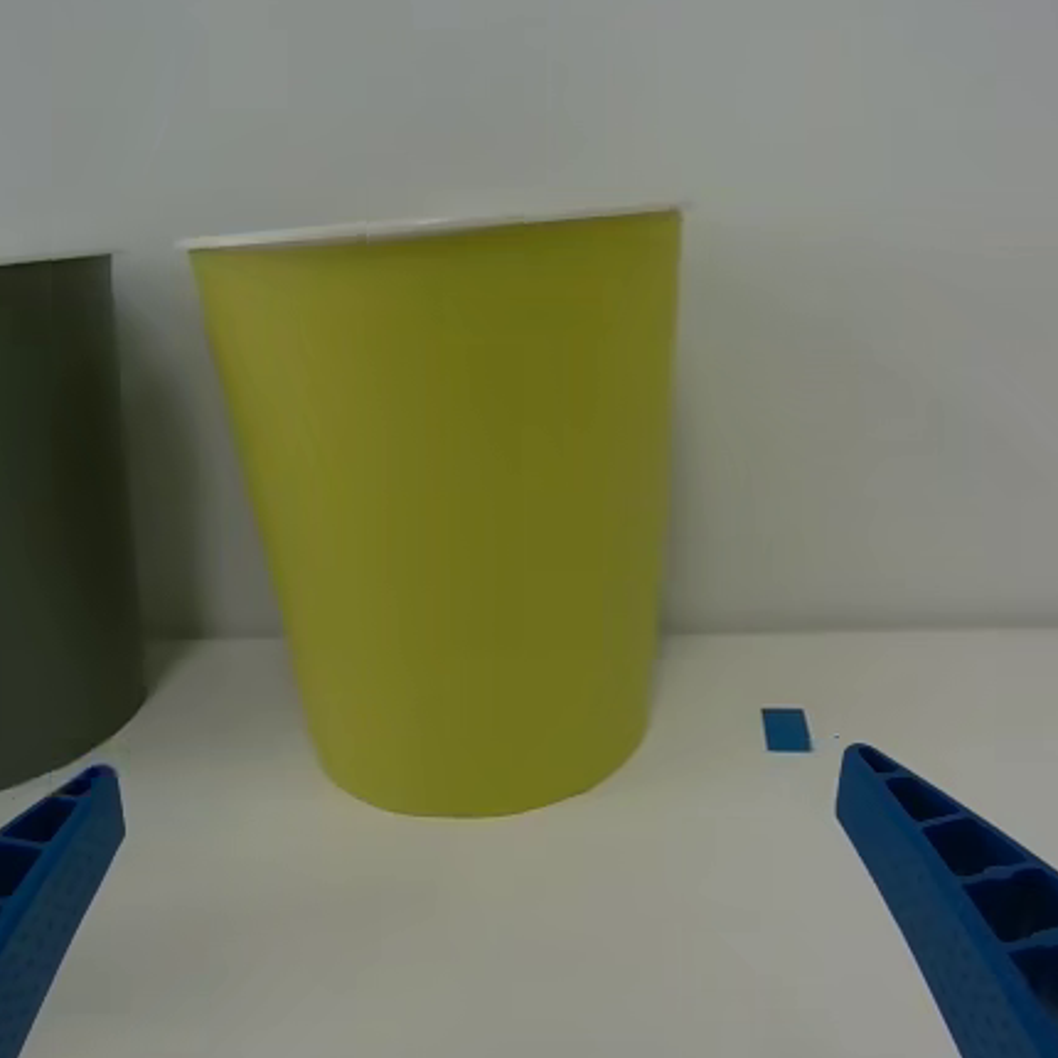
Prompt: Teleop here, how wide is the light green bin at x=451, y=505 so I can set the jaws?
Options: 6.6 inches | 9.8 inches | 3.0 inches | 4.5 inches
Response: 6.6 inches

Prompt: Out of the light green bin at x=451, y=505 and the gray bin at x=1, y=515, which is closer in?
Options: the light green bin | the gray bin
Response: the light green bin

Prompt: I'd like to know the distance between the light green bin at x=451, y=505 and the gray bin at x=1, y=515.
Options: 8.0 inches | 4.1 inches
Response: 8.0 inches

